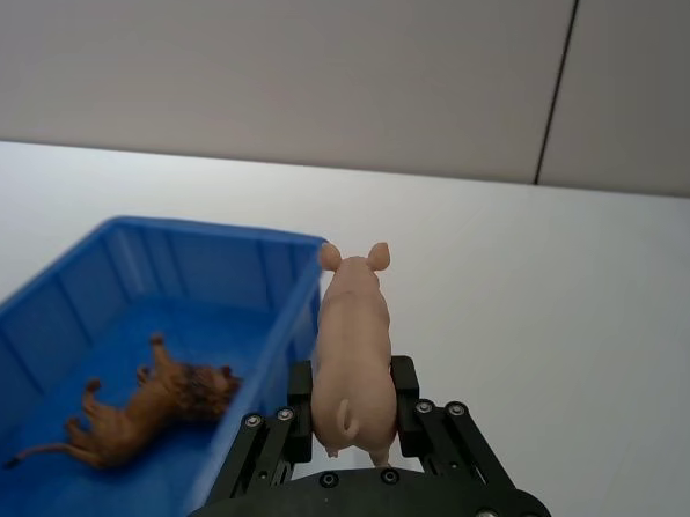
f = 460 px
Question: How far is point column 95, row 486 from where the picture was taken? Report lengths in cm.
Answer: 24.8 centimeters

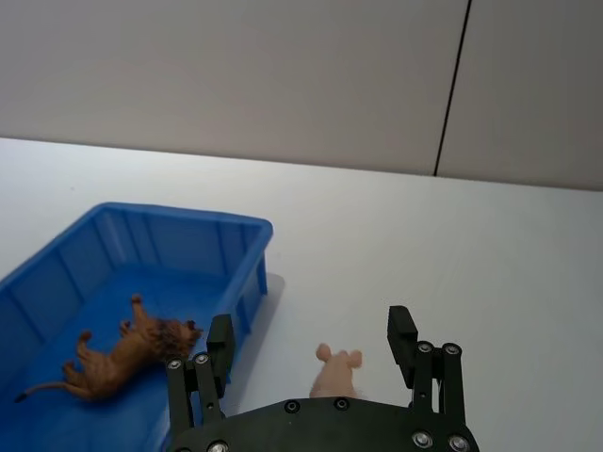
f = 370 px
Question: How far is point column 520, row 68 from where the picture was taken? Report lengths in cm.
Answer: 43.4 centimeters

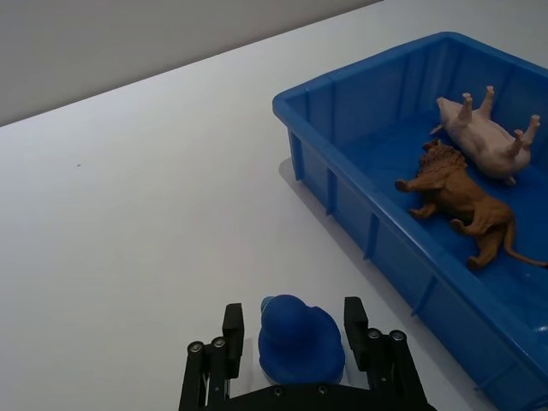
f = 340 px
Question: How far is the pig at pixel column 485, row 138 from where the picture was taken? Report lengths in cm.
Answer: 24.8 centimeters

